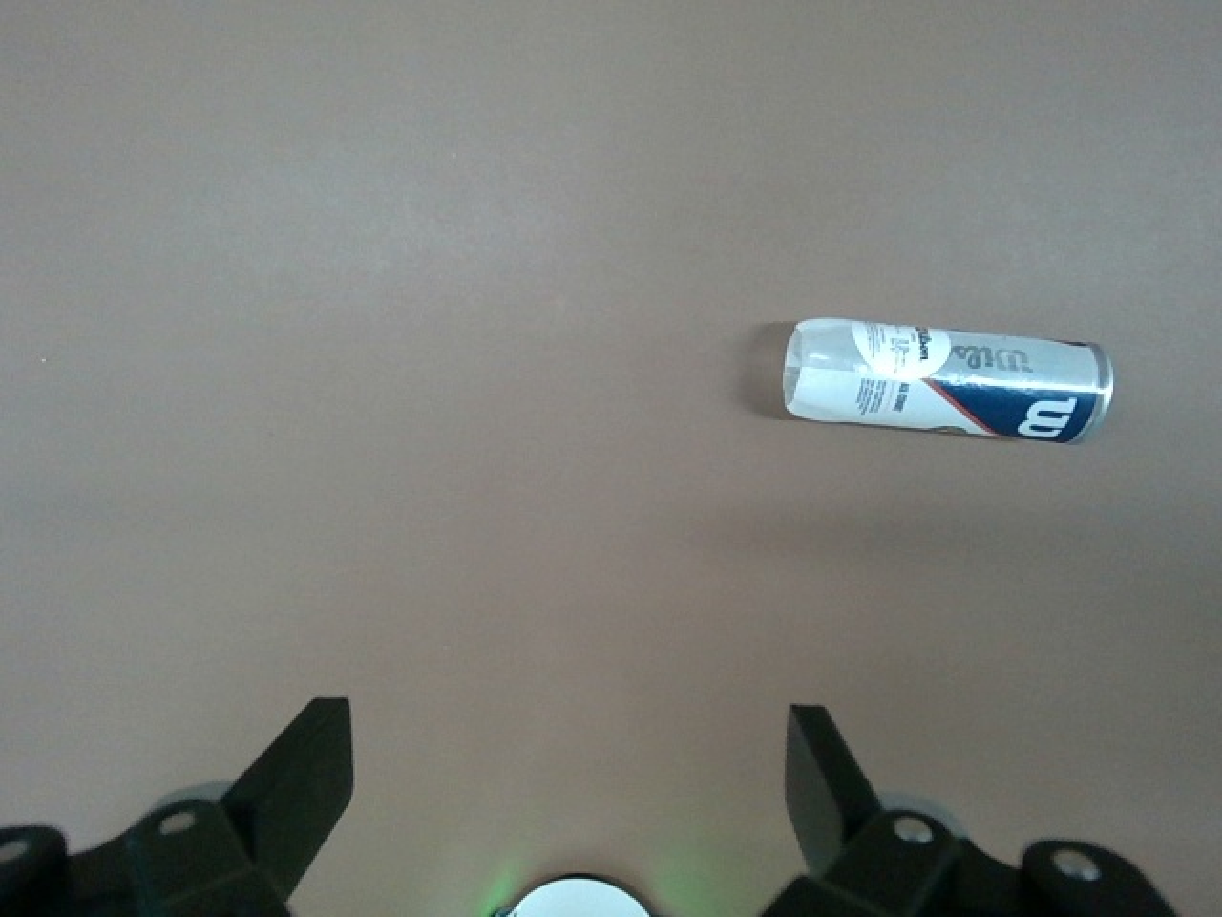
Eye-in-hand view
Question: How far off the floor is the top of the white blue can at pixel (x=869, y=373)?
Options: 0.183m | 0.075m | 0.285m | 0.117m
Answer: 0.075m

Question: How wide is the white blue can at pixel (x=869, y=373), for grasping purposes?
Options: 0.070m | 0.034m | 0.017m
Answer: 0.070m

